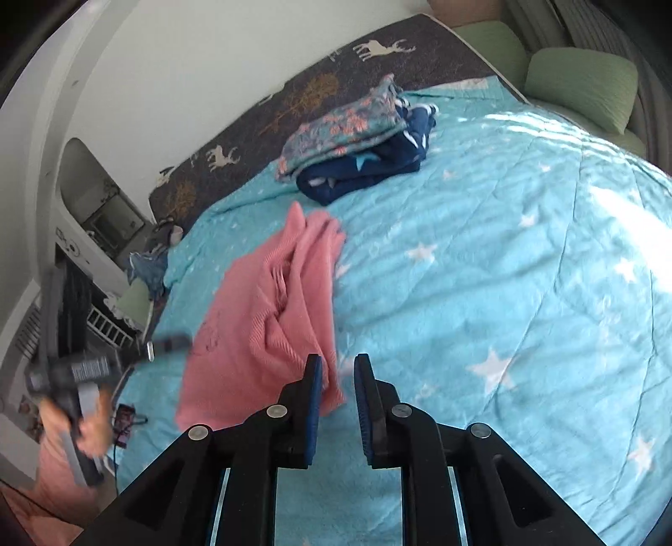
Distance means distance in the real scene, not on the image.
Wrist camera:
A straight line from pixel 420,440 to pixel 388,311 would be 5.2 inches long.
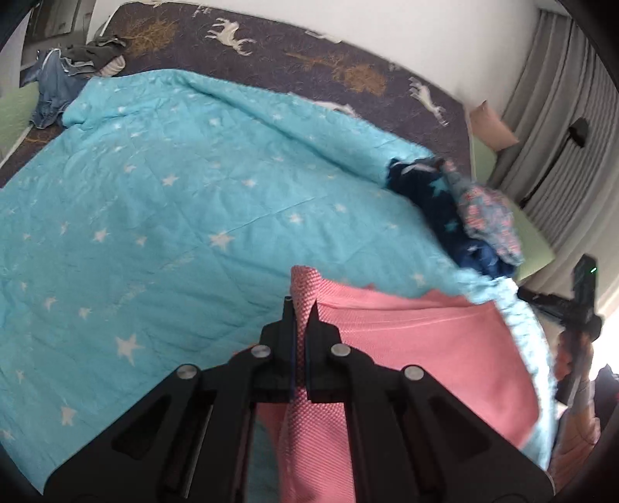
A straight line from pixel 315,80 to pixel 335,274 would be 32.2 inches long.
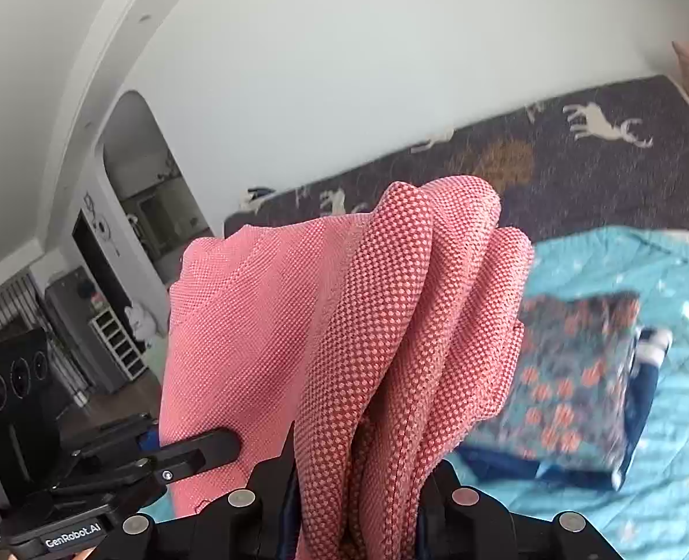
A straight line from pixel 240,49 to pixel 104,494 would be 70.5 inches long.
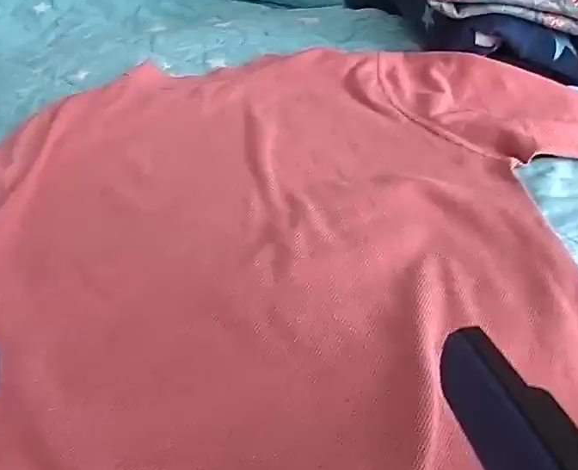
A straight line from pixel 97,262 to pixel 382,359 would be 6.6 inches long.
